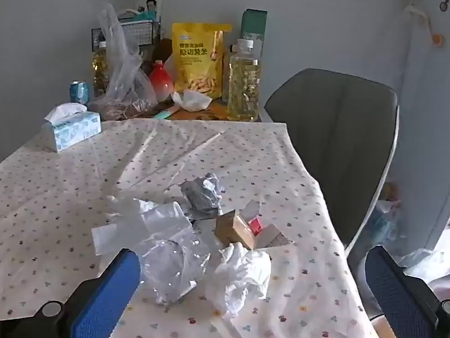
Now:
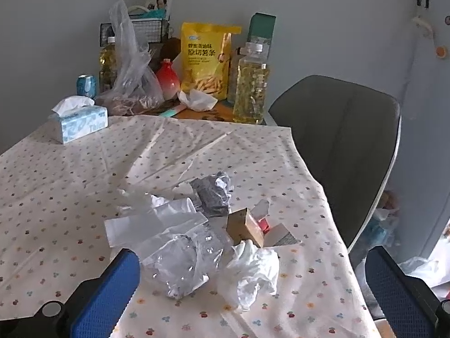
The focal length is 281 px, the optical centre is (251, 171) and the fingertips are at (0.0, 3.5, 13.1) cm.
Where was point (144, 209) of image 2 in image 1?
[132, 215]
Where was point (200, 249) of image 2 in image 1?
[187, 254]
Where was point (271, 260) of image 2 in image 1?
[262, 262]
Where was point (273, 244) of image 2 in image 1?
[264, 245]
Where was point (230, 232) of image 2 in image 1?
[218, 235]
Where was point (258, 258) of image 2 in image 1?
[247, 261]
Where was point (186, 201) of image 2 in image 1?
[173, 205]
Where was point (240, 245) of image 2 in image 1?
[228, 248]
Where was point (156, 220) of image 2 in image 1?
[142, 226]
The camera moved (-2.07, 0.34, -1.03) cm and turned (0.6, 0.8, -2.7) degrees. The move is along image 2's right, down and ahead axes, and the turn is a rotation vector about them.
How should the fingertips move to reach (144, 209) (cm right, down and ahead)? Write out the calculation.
Match in image 1: (132, 215)
Lens distortion: too large to triangulate
Depth ≈ 32.9 cm
Right of the camera ≈ -13.2 cm
Down from the camera ≈ 4.7 cm
From the fingertips = (right, down, depth) - fingertips = (-13.2, 4.7, 32.9) - (0.0, 3.5, 13.1) = (-13.2, 1.2, 19.8) cm
Would the fingertips close on that exact spot? no
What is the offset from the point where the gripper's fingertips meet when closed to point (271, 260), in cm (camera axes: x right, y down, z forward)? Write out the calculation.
Match in image 1: (262, 262)
Lens distortion: too large to triangulate
Depth ≈ 31.6 cm
Right of the camera ≈ 2.4 cm
Down from the camera ≈ 10.4 cm
From the fingertips = (right, down, depth) - fingertips = (2.4, 10.4, 31.6) - (0.0, 3.5, 13.1) = (2.4, 6.9, 18.5) cm
Would the fingertips close on that exact spot? no
